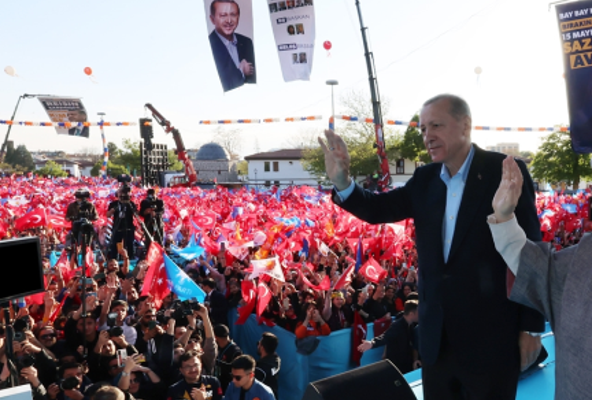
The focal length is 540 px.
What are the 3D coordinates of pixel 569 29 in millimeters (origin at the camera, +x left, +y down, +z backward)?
(-3672, -2294, -7318)

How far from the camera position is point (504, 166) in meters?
1.75

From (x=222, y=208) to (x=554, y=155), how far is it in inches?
1192

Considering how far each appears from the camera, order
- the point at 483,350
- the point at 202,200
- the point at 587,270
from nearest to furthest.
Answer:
the point at 587,270
the point at 483,350
the point at 202,200

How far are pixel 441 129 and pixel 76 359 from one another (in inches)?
174

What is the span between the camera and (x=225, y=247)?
10029 millimetres

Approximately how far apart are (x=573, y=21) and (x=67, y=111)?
2913cm

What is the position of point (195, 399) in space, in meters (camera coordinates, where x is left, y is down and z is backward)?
(0.86, 1.70, -4.59)

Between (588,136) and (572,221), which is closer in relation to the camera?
(588,136)

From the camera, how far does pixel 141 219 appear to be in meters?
10.4

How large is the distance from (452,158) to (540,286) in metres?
0.71

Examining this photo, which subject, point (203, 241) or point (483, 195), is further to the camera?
point (203, 241)

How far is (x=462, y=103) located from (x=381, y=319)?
5.41m

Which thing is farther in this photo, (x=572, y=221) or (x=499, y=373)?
(x=572, y=221)

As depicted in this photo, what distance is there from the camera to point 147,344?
5804 millimetres

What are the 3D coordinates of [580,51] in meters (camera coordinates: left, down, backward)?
(-3.76, -1.97, -7.22)

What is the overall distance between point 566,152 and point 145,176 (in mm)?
27377

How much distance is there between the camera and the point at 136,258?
11931 mm

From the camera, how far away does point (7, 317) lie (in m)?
2.49

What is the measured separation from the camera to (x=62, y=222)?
11604mm

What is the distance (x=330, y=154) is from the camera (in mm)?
2313

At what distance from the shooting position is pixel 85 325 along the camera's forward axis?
222 inches

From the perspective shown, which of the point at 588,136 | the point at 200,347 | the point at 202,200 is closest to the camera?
the point at 200,347
